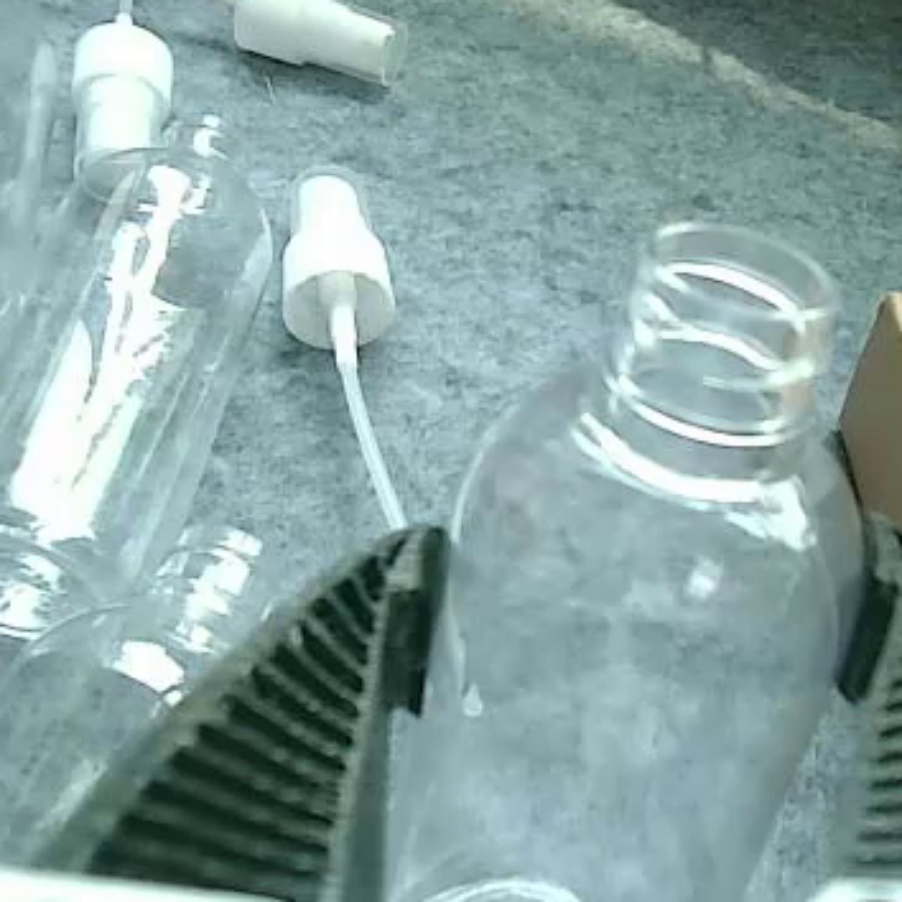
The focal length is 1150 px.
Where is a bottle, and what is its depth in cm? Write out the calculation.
Location: (640, 643)
Endpoints: (451, 560), (840, 642)
Span in pixels = sqrt((840 - 451)**2 + (642 - 560)**2) = 398 px
Actual span ~ 4.3 cm
Distance = focal length * actual span / span in pixels = 1150 * 4.3 / 398 = 12.4 cm
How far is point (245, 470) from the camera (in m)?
0.22
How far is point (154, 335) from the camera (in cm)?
24.1
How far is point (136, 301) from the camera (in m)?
0.25
